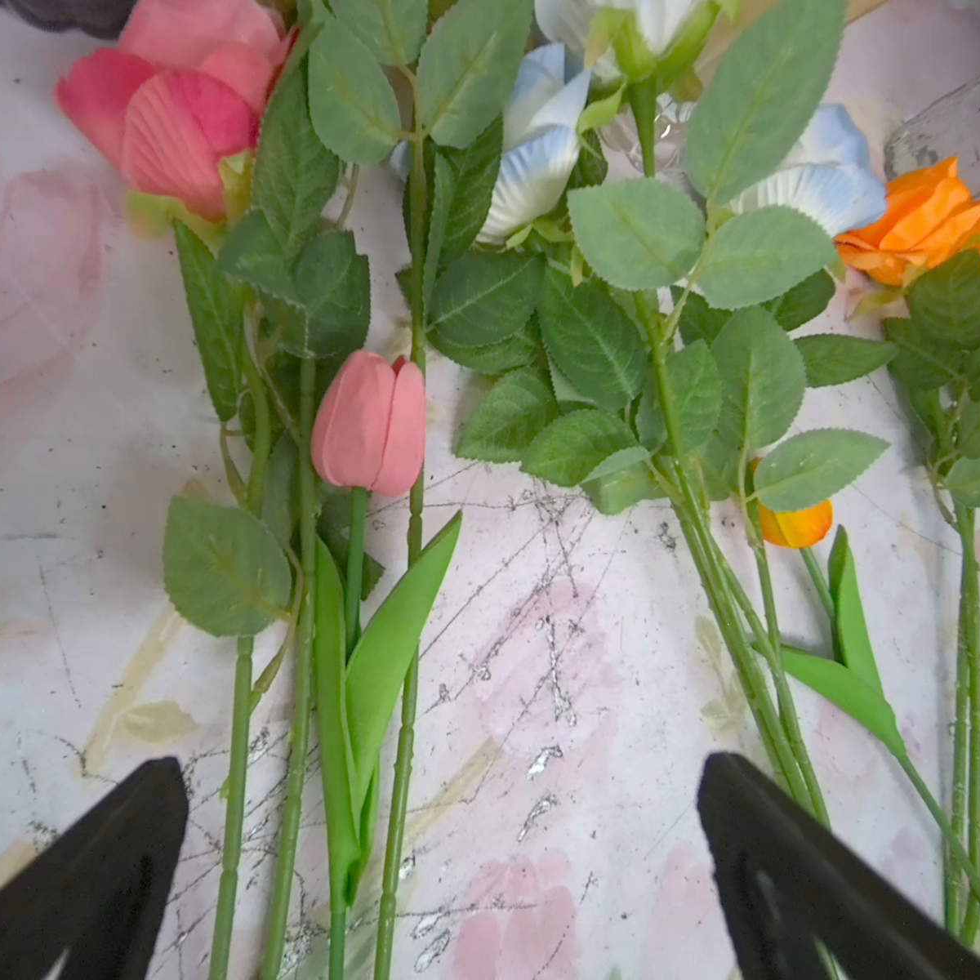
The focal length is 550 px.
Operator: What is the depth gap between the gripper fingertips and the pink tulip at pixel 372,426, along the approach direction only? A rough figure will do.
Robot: 10 centimeters ahead.
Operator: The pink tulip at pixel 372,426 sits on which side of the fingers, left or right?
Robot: left
